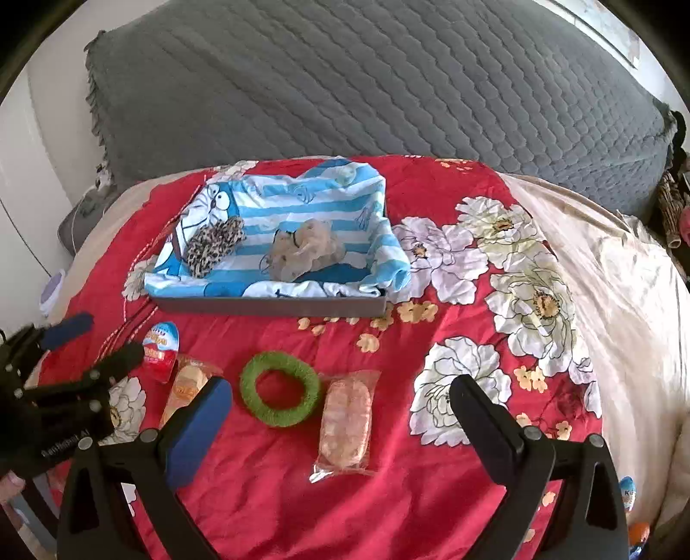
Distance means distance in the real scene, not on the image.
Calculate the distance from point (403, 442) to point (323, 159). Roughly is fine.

The direct distance between point (403, 442) and point (323, 159) works out to 52 centimeters.

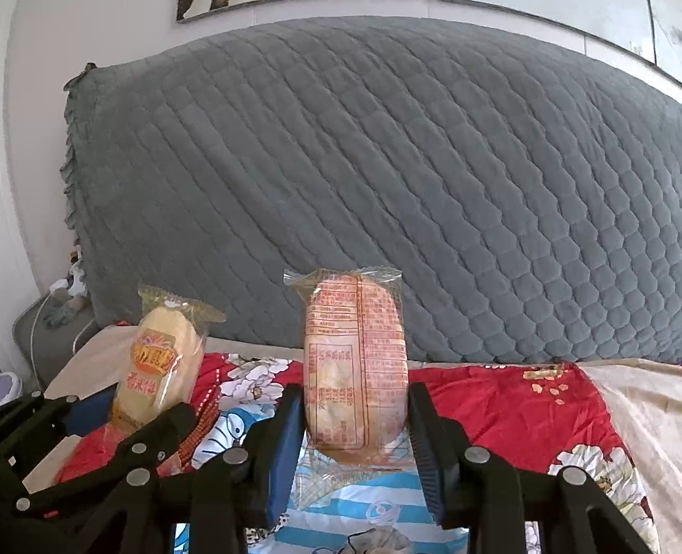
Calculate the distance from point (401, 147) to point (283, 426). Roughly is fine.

The direct distance between point (401, 147) and point (283, 426) works out to 45 centimeters.

